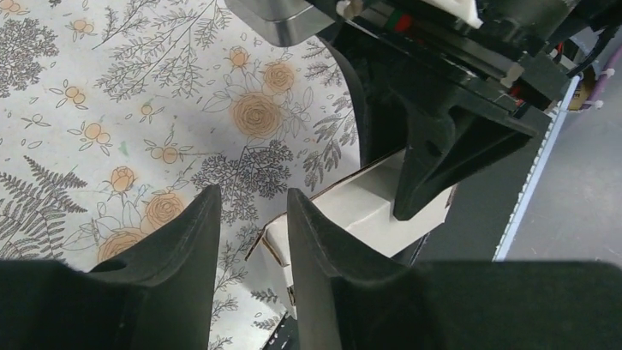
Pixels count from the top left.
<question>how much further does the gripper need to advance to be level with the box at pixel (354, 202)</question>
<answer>~25 mm.</answer>
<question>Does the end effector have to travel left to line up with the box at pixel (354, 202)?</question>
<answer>No.</answer>
